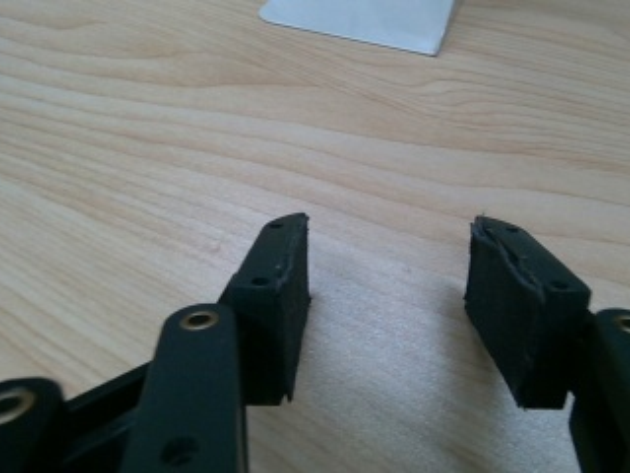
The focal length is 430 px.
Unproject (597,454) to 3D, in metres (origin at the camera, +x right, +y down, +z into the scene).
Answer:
(0.042, 0.032, 0.059)

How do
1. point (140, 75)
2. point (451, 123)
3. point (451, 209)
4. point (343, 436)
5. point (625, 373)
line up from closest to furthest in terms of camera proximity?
point (625, 373) → point (343, 436) → point (451, 209) → point (451, 123) → point (140, 75)

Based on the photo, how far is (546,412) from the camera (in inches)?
3.53

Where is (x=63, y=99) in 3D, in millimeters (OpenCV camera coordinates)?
(-91, -50, 164)

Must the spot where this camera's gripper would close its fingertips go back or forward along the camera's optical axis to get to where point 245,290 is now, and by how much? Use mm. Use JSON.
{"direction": "back", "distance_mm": 43}

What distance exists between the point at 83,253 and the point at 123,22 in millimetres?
125

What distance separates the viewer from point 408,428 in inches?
3.55

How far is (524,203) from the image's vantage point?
0.406 feet

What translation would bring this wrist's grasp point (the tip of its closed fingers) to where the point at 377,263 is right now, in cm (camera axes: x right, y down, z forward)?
(-0.2, 0.1, 0.4)

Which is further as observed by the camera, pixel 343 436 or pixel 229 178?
pixel 229 178

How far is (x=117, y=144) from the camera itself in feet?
0.487

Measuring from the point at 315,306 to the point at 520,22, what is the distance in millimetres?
165

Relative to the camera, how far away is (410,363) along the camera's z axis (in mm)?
98

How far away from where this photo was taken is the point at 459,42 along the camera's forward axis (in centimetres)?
17.6

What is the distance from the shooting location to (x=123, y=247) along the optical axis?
0.404 ft

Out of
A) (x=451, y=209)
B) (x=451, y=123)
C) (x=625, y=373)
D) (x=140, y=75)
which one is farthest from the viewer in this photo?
(x=140, y=75)

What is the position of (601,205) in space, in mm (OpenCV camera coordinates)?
(87, -9, 122)

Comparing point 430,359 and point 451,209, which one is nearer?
point 430,359

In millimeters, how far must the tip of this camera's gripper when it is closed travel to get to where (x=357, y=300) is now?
13

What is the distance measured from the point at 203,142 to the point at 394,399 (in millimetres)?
102

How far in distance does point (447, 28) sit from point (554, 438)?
0.164 m

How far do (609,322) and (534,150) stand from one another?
9.2 cm

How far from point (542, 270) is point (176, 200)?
103 mm

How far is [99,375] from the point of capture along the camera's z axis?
10.2cm

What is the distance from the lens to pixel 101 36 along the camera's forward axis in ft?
0.623

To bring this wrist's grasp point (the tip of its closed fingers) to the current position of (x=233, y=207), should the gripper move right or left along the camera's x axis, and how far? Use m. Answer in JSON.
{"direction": "left", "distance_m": 0.043}
